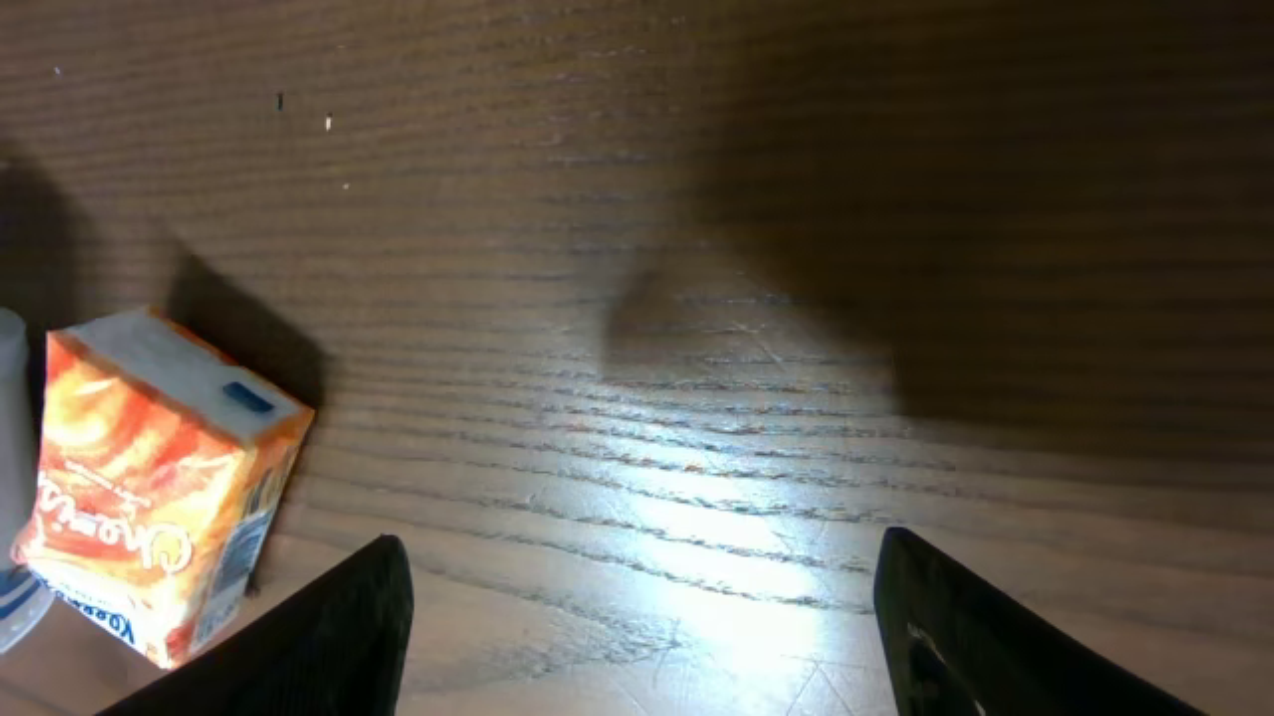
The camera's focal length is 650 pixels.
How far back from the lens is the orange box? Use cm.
13.7 cm
